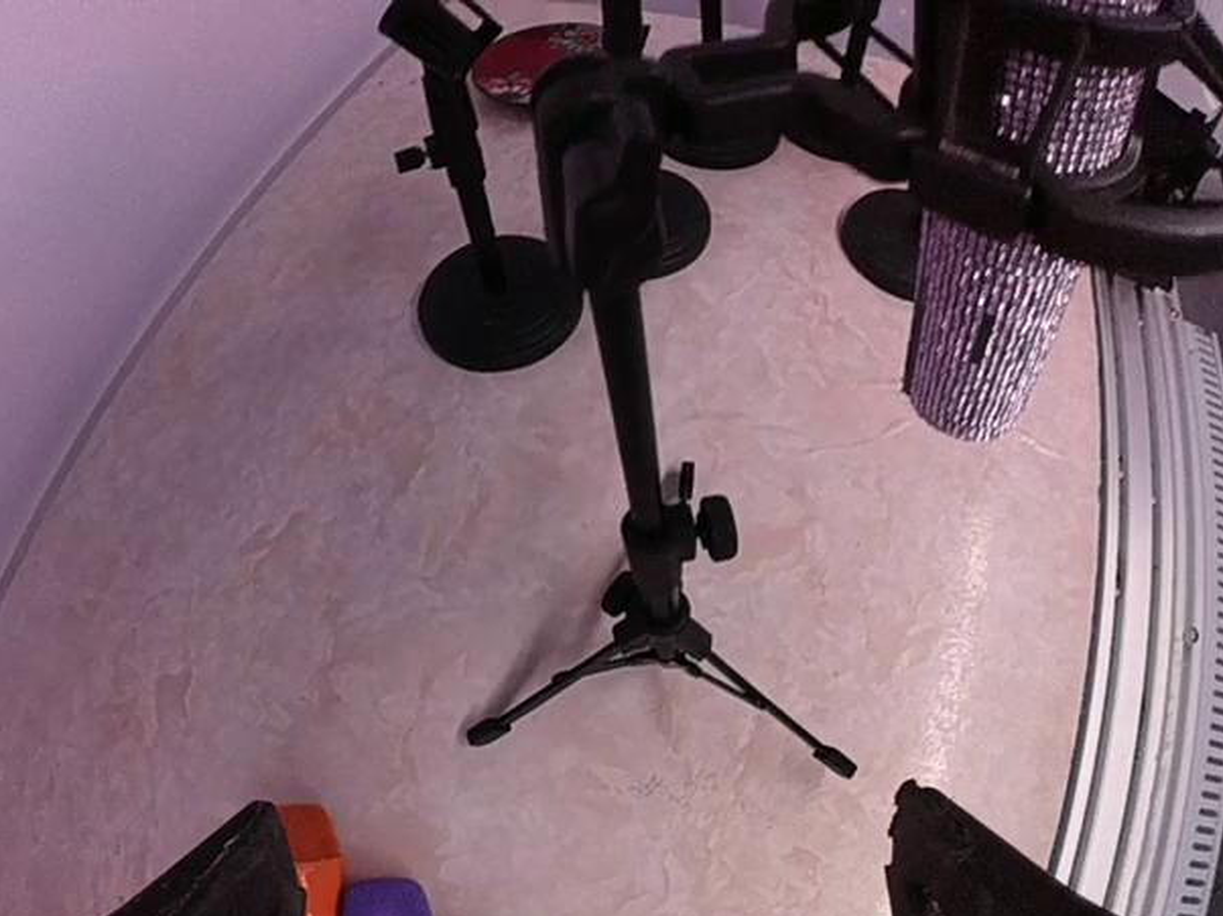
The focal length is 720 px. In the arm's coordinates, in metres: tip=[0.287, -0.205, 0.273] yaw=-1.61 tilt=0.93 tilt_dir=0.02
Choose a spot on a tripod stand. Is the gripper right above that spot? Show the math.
Tripod stand: at (602, 131)
Going straight down, the gripper lands at: (635, 831)
Error right in the picture: about 0.007 m (as if seen from straight overhead; perspective puts the point's pixel left of the landing spot)
Error up in the picture: about 0.094 m
Picture right, in the arm's axes = (cos(yaw), sin(yaw)) = (cos(-1.61), sin(-1.61)) = (-0.039, -0.999)
Picture up, in the arm's axes = (-sin(yaw), cos(yaw)) = (0.999, -0.039)
Move = error right * picture right + error up * picture up = 0.007 * (-0.039, -0.999) + 0.094 * (0.999, -0.039) = (0.094, -0.011) m
Goal = tip + move = (0.287, -0.205) + (0.094, -0.011) = (0.381, -0.216) m
Distance to move = sqrt(0.094^2 + (-0.011)^2) = 0.095 m
Lined up (within 0.02 m)? 0.095 >= 0.02, so no
